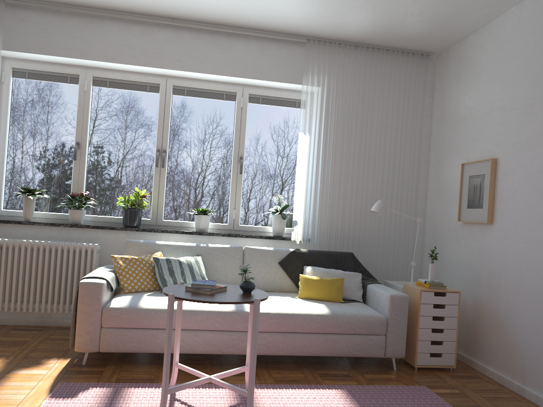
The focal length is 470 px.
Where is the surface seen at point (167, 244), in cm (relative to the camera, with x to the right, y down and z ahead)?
(-91, 29, 412)

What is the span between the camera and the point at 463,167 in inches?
164

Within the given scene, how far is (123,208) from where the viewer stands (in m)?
4.40

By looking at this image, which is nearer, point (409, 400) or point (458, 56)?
point (409, 400)

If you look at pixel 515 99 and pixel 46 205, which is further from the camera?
pixel 46 205

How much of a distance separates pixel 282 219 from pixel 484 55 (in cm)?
232

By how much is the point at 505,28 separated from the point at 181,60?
2821mm

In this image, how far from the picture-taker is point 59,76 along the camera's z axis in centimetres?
451

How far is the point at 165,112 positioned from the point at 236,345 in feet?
8.01

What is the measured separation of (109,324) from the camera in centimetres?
326

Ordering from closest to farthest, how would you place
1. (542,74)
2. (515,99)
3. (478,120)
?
1. (542,74)
2. (515,99)
3. (478,120)

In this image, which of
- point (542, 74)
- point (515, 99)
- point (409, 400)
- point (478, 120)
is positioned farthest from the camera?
point (478, 120)

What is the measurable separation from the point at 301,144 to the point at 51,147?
2402 mm

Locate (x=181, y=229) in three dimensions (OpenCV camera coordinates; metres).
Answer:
(-0.90, 0.17, 4.68)

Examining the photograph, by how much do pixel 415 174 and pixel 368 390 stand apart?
239cm

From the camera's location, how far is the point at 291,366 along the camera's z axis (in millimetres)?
3586

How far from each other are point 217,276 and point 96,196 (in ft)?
4.93

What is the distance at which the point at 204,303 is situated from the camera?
11.4 ft

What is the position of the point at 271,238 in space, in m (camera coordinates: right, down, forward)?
(0.00, 0.26, 4.57)

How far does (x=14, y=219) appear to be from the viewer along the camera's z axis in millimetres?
4432

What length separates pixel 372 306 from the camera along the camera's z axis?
3905mm

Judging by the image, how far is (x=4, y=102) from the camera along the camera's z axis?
14.4 ft
